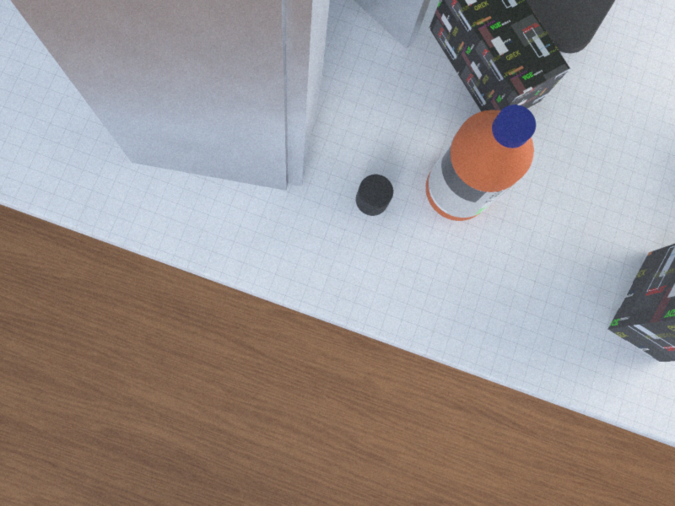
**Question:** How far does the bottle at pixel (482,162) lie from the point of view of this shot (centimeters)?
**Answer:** 53 centimeters

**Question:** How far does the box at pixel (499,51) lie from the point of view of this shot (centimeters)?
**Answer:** 61 centimeters

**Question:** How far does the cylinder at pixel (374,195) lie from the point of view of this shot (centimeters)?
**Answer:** 62 centimeters

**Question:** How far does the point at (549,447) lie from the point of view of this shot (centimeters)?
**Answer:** 138 centimeters

